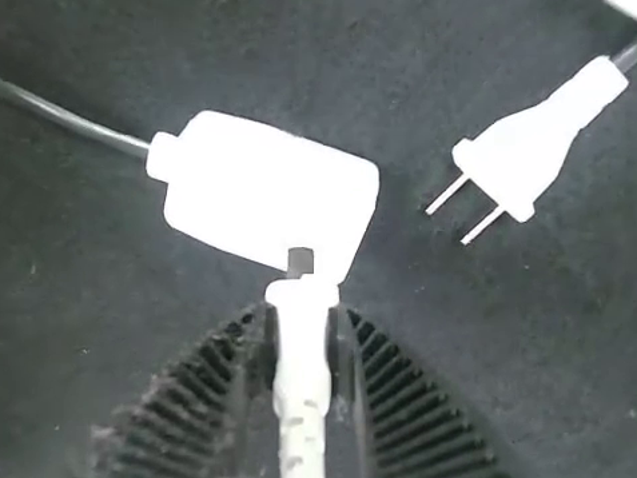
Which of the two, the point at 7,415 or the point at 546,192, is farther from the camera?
the point at 7,415

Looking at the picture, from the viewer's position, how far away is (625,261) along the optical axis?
0.539ft

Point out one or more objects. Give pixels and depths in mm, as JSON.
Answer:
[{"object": "rounded white socket block", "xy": [258, 187], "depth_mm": 147}, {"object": "white plug", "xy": [298, 387], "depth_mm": 121}, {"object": "loose plug", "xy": [525, 152], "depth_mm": 141}]

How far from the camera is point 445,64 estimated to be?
142mm

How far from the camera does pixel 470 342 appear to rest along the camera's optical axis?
0.605ft

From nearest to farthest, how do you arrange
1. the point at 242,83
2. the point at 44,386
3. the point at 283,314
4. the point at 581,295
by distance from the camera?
the point at 283,314
the point at 242,83
the point at 581,295
the point at 44,386

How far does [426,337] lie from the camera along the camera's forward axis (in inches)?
7.28

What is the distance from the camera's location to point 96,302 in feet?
0.622

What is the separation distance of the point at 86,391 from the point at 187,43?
12.8cm

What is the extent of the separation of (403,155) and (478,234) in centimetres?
3.1

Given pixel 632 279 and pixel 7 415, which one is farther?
pixel 7 415

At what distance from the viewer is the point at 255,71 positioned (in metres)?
0.147

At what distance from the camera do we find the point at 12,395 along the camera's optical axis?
215 millimetres

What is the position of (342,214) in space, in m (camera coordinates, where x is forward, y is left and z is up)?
(0.147, -0.006, 0.006)

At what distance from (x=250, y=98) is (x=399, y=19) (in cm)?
4.1

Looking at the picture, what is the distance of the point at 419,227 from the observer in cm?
16.5

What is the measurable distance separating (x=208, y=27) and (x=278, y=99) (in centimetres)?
2.3

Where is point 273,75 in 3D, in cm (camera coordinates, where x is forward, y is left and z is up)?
(14.7, 1.1, 4.0)
